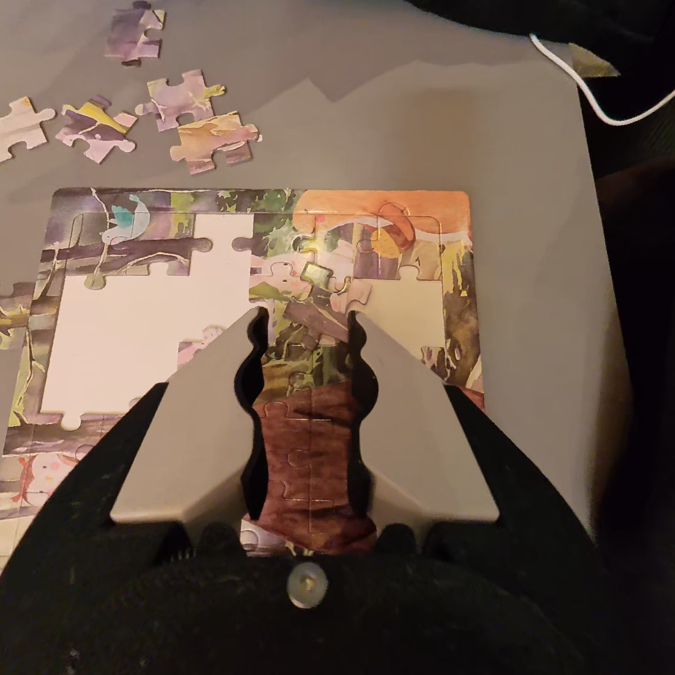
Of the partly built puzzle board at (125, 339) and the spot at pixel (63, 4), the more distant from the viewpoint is the spot at pixel (63, 4).
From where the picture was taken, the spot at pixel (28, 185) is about 17.5 centimeters away.
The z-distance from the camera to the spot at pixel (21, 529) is 13.6 centimeters.
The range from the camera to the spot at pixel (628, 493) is 15.0 centimeters.
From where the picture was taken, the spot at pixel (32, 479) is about 14.1 centimeters away.
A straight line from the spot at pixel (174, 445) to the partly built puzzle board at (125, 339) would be 11.0 centimeters long.
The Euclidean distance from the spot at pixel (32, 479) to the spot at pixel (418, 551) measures 17.0 centimeters.
